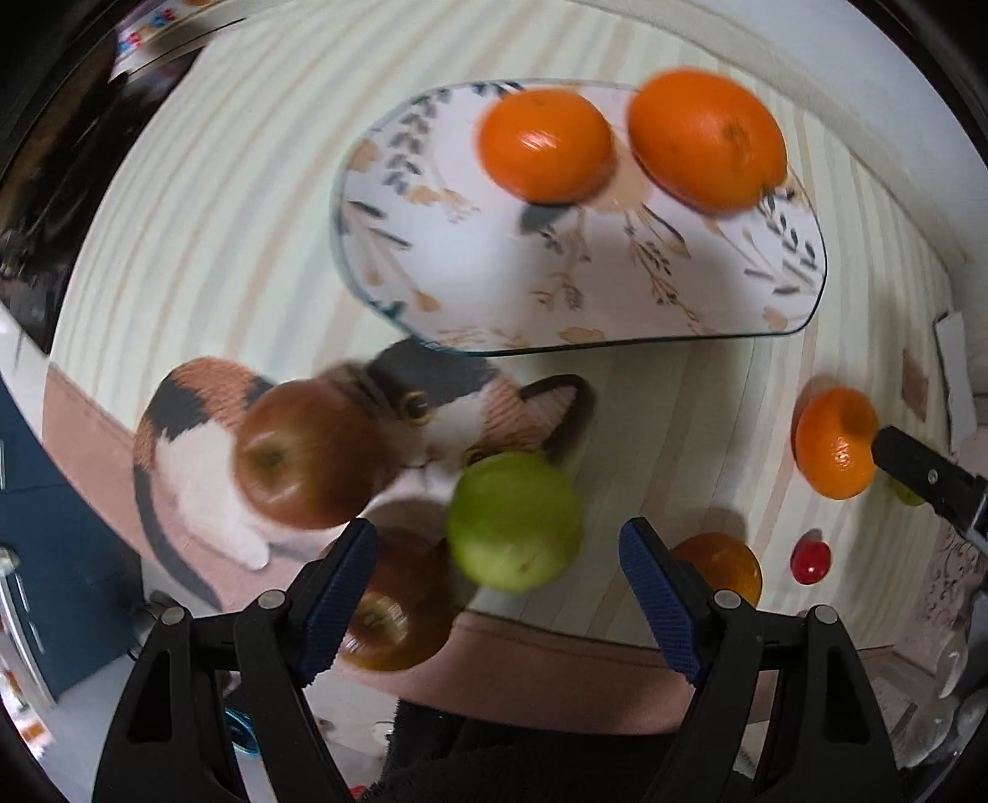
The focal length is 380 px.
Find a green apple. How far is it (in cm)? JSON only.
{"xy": [516, 511], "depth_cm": 12.4}
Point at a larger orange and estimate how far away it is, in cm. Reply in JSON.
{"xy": [701, 134], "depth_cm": 10.8}
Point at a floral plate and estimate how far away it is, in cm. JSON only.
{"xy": [468, 266], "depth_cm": 16.7}
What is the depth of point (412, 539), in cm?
16.3
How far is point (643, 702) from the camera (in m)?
0.174
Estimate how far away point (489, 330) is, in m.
0.155
